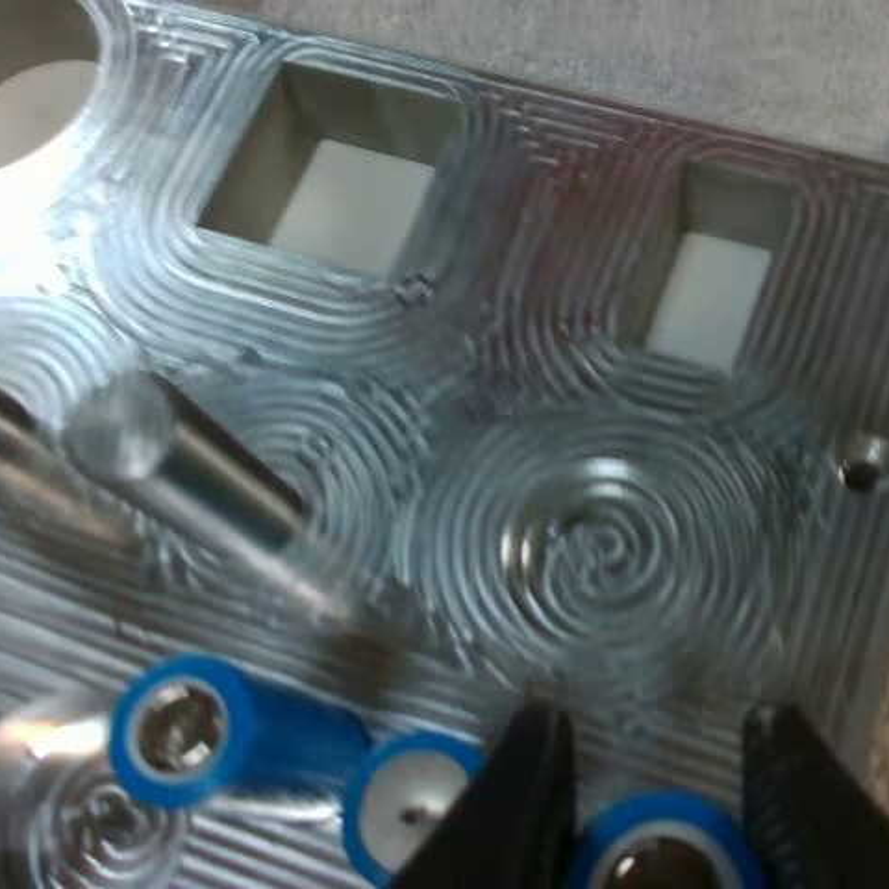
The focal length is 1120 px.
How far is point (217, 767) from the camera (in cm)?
13.2
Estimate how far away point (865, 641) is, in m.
0.177
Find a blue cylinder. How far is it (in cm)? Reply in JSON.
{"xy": [202, 730], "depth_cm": 13.5}
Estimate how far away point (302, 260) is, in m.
0.212
